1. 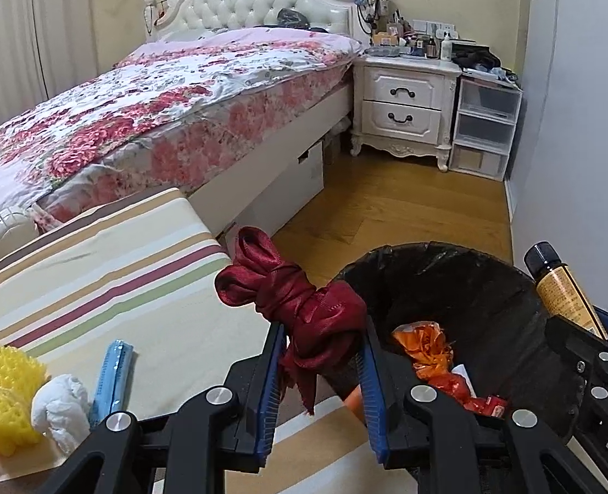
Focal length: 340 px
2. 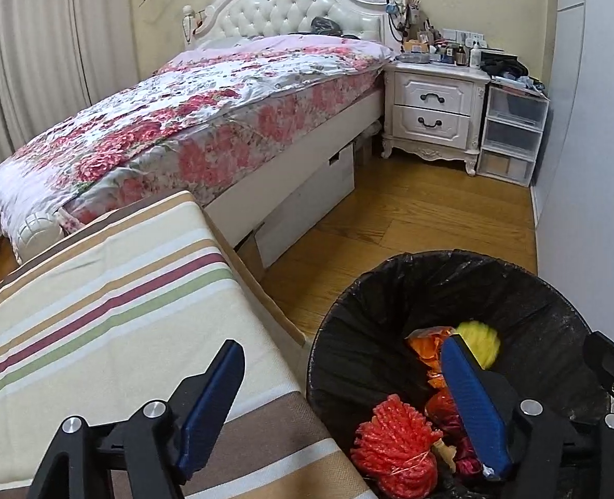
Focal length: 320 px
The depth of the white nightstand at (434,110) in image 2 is 142.6 centimetres.
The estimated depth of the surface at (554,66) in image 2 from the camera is 105.9 centimetres.
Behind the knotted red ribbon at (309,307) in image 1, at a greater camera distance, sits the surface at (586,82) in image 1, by 42.2 centimetres.
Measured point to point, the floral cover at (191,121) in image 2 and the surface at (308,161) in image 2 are 53.6 centimetres apart.
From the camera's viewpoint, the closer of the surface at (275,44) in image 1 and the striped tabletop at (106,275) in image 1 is the striped tabletop at (106,275) in image 1.
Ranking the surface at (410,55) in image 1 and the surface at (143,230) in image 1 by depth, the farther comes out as the surface at (410,55) in image 1.
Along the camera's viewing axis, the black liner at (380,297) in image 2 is 30.5 centimetres out.
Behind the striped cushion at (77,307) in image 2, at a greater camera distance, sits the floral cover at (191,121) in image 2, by 44.3 centimetres.
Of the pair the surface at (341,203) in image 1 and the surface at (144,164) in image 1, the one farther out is the surface at (341,203) in image 1.
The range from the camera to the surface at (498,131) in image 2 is 135.7 centimetres.
